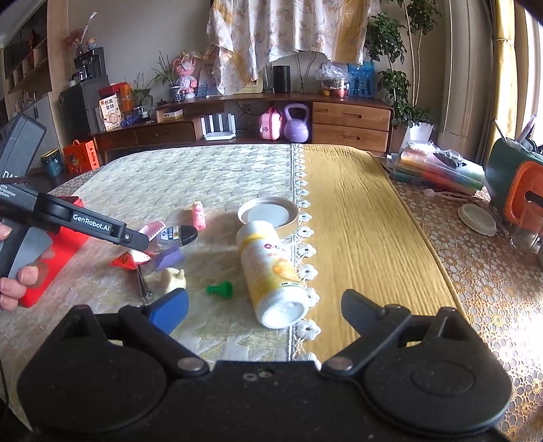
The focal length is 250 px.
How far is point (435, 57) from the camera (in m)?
1.074
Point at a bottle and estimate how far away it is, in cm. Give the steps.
Pixel: (272, 272)
Opposite edges: (246, 284), (292, 264)
Apparent span = sqrt((292 - 246)^2 + (284 - 264)^2) = 50 px
Actual span: about 4.2 cm
Depth = focal length * actual span / apparent span = 250 * 4.2 / 50 = 21.0 cm
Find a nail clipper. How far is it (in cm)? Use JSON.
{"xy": [144, 284], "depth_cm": 23.9}
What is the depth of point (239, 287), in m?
0.248
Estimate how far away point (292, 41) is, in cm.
132.6
